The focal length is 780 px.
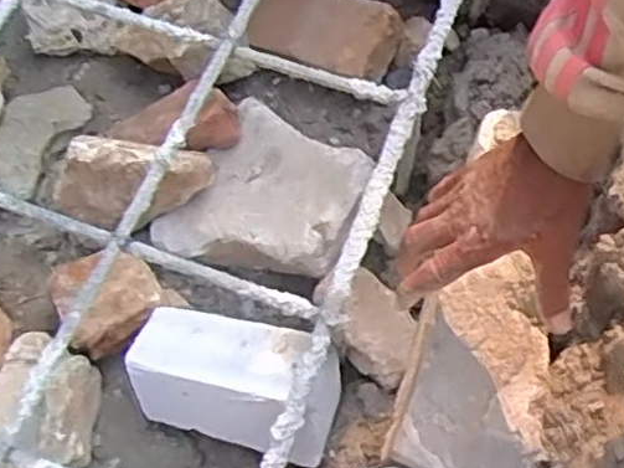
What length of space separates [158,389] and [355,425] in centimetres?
20.8

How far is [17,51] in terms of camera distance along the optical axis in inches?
40.01

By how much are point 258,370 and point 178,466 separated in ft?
0.576

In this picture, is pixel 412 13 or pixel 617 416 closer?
pixel 617 416

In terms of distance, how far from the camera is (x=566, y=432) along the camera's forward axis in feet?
2.045

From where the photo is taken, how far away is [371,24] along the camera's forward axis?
92.8 centimetres

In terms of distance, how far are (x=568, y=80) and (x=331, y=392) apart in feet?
1.461

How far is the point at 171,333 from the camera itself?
79.3 centimetres

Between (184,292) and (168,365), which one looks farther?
(184,292)

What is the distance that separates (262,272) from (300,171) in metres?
0.146

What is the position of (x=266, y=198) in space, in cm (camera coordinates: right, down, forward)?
(-5.1, -4.0, 86.1)

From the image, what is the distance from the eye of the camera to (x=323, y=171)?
2.852ft

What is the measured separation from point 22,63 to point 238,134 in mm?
331

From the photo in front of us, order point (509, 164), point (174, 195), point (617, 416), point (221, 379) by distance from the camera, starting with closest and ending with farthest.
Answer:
1. point (509, 164)
2. point (617, 416)
3. point (221, 379)
4. point (174, 195)

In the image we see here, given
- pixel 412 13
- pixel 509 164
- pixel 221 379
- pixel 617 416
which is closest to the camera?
pixel 509 164

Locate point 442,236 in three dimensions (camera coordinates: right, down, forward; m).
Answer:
(0.094, 0.002, 0.561)

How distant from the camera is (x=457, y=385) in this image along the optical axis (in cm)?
61.5

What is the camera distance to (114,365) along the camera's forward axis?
0.866 metres

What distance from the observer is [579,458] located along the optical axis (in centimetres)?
61.0

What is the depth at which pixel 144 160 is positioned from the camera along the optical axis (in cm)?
84.5

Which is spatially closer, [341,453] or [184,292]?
[341,453]

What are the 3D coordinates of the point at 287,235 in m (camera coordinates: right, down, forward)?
(-0.027, 0.001, 0.849)

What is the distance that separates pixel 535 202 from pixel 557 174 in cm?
2.4
